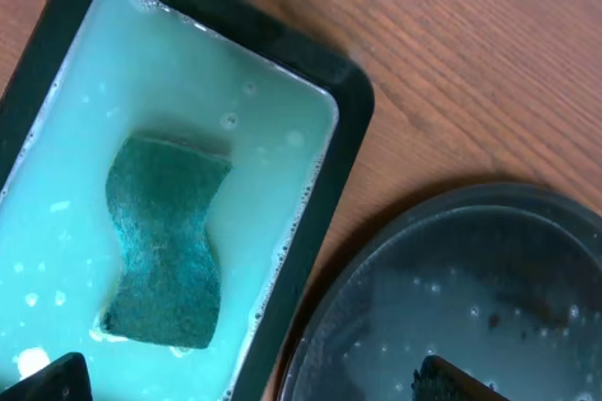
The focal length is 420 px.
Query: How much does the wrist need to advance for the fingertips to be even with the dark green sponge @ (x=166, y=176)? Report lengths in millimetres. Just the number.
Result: 150
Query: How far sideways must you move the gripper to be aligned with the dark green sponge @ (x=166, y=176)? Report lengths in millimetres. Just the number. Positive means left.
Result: 48
